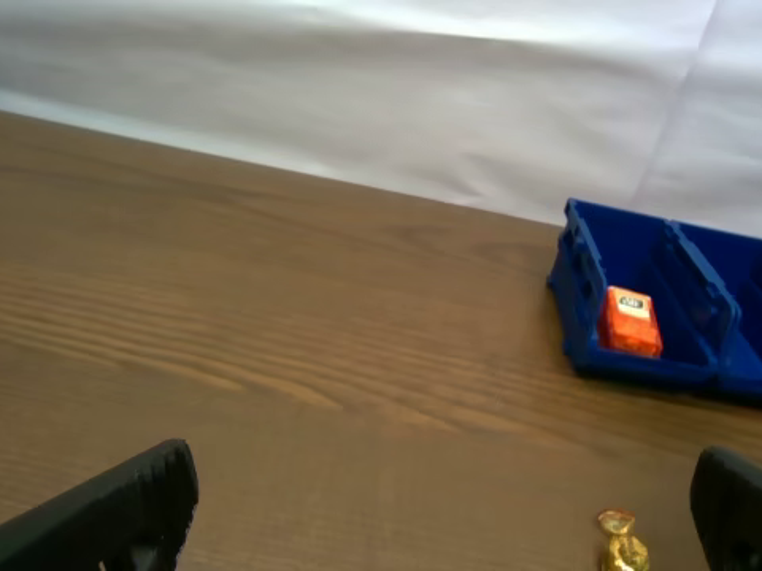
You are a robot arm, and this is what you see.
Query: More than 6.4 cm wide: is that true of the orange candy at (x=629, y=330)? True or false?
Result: False
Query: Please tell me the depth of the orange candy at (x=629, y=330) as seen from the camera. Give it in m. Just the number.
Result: 0.376
